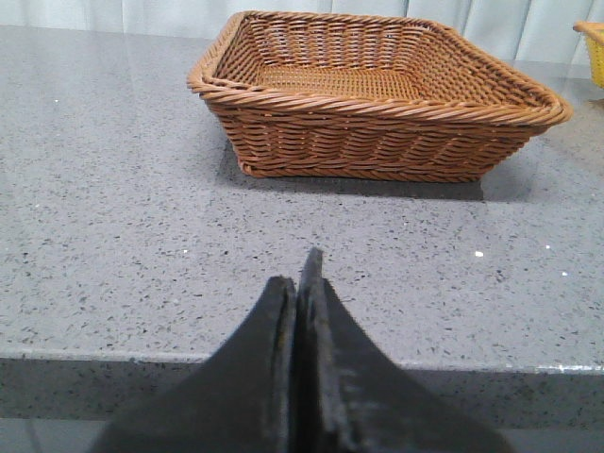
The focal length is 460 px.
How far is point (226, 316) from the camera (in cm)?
20.2
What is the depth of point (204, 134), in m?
0.382
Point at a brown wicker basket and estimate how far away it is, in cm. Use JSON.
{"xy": [378, 132], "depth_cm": 28.1}
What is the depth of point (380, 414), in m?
0.060
